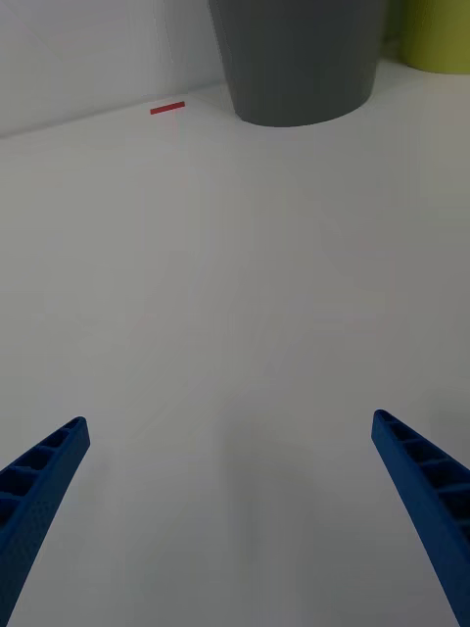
How far into the scene is the surface at (305,289), counting from the camera?
A) 524 millimeters
B) 1134 millimeters
C) 112 millimeters
D) 242 millimeters
-> D) 242 millimeters
depth check: the surface at (387,283) vs the surface at (301,485), which is farther
A) the surface at (387,283)
B) the surface at (301,485)
-> A) the surface at (387,283)
Is the surface at (354,245) nearer to the camera than the surface at (317,467), or the other way round?
A) the surface at (317,467)
B) the surface at (354,245)
-> A) the surface at (317,467)
